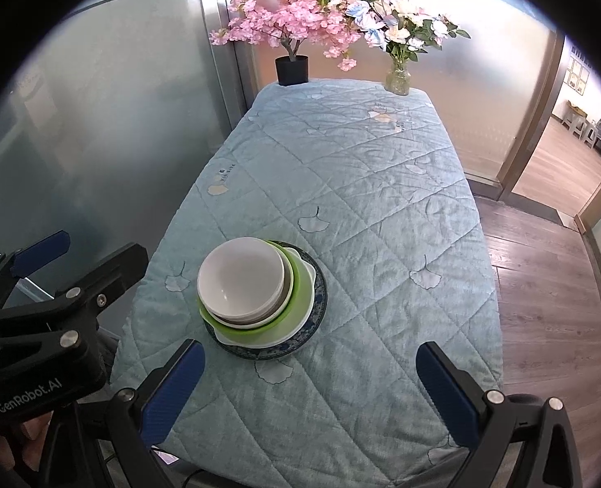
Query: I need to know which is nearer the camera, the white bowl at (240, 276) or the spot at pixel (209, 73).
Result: The white bowl at (240, 276).
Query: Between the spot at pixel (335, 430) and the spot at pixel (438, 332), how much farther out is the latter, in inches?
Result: About 2.1 in.
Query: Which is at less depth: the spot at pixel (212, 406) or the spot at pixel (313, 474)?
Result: The spot at pixel (313, 474).
